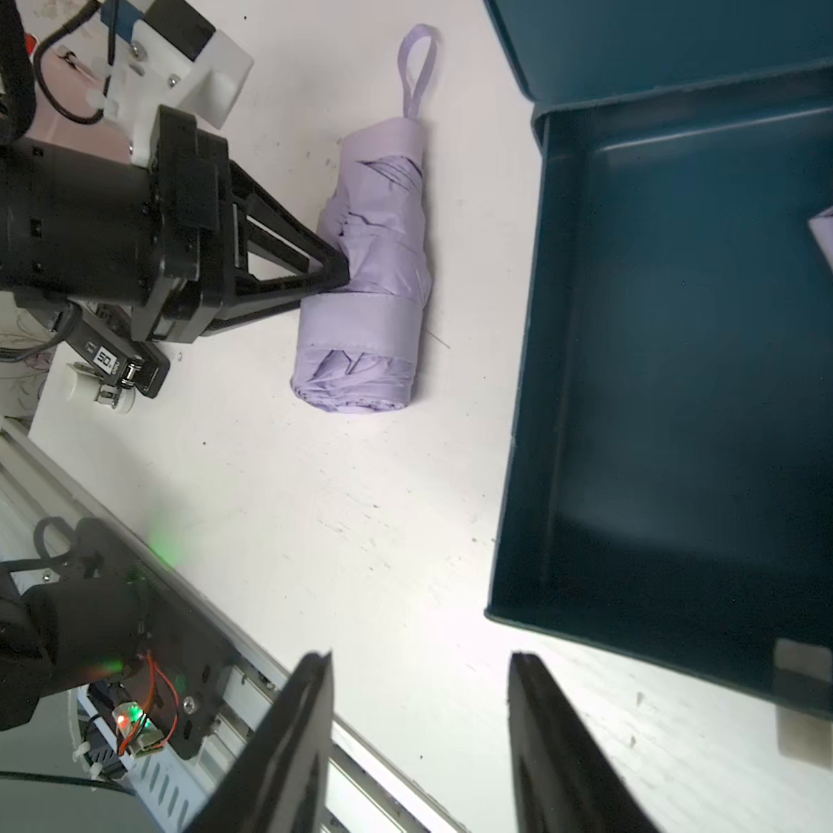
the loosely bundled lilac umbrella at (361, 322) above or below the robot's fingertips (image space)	Above.
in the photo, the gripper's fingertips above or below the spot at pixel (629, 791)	Above.
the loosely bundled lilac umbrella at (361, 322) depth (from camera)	245 millimetres.
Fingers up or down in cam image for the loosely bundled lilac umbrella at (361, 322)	Up.
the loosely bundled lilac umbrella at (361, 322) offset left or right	27 millimetres to the left.
